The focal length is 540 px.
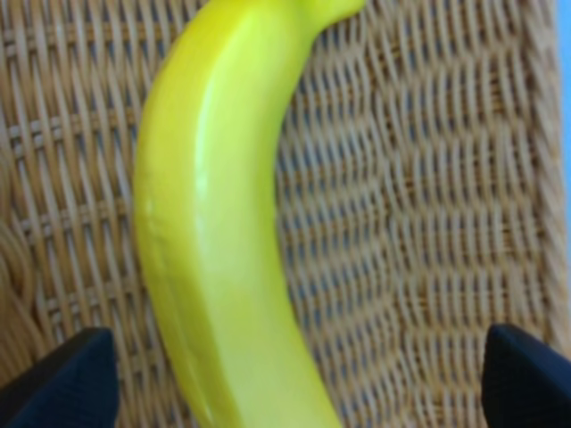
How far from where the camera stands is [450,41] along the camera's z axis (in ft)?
0.589

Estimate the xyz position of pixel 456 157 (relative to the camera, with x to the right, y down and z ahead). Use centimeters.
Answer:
(5.9, -2.1, 18.7)

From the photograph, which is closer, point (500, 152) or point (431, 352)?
point (500, 152)

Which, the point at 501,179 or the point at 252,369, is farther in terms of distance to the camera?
the point at 501,179

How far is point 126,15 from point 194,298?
0.085 m

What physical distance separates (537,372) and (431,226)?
10.2 cm

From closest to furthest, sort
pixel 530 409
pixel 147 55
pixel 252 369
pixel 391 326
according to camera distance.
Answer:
pixel 530 409
pixel 252 369
pixel 147 55
pixel 391 326

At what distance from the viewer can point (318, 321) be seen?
7.73 inches

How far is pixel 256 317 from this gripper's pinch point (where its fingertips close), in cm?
2.2

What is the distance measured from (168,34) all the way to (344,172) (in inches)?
3.02

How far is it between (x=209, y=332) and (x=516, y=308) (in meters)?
0.114

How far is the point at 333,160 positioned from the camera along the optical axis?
0.635 feet

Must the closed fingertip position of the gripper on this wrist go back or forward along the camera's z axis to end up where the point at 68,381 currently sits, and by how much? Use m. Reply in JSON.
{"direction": "back", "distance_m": 0.022}

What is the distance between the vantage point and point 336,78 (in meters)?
0.192

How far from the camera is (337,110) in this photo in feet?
0.633

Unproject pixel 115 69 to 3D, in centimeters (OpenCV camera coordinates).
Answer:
(-4.9, -4.2, 15.6)

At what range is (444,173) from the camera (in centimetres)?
19.1

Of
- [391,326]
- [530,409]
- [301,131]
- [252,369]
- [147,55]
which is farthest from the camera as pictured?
[391,326]

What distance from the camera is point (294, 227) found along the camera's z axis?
18.8 cm

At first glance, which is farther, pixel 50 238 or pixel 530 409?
pixel 50 238

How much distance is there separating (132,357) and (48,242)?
41 millimetres

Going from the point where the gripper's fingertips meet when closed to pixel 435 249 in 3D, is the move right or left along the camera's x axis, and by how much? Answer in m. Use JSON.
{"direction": "right", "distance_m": 0.051}

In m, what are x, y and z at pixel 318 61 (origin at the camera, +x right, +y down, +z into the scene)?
(0.011, -0.054, 0.187)

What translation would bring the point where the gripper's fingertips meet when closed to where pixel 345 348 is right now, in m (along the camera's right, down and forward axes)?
(0.018, 0.019, 0.084)

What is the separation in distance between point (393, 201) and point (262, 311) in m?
0.085

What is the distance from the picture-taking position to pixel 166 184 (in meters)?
0.128

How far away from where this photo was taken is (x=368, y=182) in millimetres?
202
